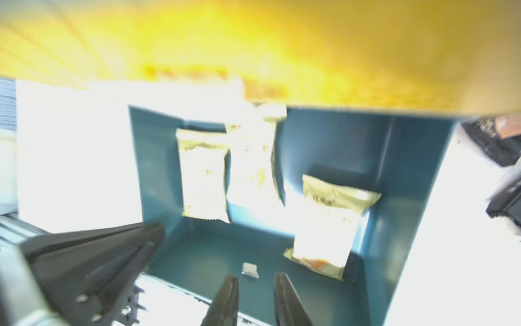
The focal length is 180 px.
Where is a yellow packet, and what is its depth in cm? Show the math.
Position in the image: (335, 205)
Edge pixels: (319, 273), (341, 186)
Size in the image = sqrt((341 - 319)**2 + (273 - 186)**2) = 90 px
True size ~ 8.6 cm
Depth = focal length * true size / size in the image = 180 * 8.6 / 90 = 17.2 cm
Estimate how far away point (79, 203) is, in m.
0.347
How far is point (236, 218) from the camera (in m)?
0.222
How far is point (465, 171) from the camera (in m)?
0.182
